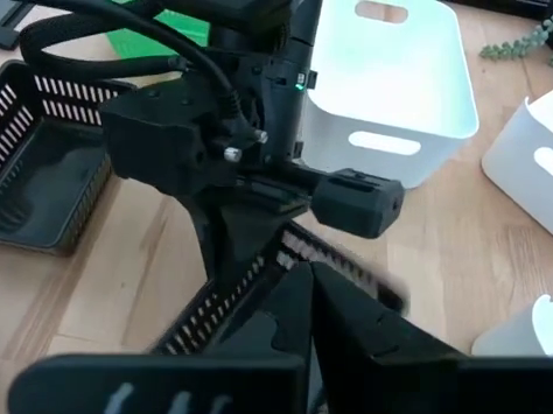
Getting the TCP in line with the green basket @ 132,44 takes 5.9 inches left and 3.1 inches up.
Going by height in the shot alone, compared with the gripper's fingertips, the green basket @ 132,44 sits higher.
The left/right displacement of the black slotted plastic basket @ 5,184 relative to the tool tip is 8.9 inches left.
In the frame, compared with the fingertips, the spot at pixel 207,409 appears lower.
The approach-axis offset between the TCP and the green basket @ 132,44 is 12.2 inches.
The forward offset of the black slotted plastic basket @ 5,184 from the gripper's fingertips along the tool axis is 7.6 inches.
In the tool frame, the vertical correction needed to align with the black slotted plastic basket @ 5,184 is 1.2 inches down.
